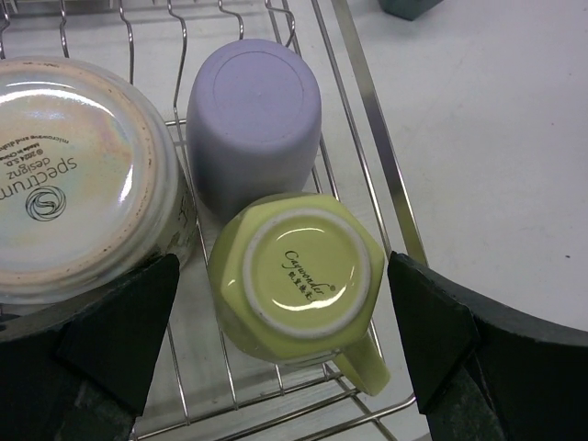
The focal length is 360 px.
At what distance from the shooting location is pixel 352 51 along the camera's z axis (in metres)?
0.32

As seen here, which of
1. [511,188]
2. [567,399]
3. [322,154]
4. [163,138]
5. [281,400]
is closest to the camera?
[567,399]

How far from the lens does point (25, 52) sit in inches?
10.43

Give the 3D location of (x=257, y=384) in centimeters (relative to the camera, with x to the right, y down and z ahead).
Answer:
(-2.9, 11.1, 24.6)

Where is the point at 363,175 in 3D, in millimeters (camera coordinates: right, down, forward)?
(53, -40, 297)

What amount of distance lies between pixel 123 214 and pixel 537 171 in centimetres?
35.6

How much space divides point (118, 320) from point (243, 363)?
6.48 inches

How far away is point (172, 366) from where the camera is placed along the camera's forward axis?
0.24 m

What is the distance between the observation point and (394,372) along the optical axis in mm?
267

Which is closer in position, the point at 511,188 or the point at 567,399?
the point at 567,399

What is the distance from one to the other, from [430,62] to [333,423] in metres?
0.32

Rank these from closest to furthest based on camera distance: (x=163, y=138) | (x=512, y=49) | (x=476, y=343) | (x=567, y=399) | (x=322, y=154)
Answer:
1. (x=567, y=399)
2. (x=476, y=343)
3. (x=163, y=138)
4. (x=322, y=154)
5. (x=512, y=49)

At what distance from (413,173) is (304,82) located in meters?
0.18

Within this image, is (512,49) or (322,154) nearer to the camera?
(322,154)

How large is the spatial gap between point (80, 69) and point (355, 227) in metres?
0.11

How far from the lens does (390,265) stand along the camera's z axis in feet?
0.46

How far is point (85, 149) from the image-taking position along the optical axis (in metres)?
0.12

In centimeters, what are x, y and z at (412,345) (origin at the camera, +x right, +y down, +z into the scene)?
(3.7, 4.0, 11.7)

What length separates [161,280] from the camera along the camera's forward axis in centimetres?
12.9

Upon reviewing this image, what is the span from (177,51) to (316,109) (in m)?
0.20

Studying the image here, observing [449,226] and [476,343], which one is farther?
[449,226]

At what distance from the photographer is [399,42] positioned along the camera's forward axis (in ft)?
1.10

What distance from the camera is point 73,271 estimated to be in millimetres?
113
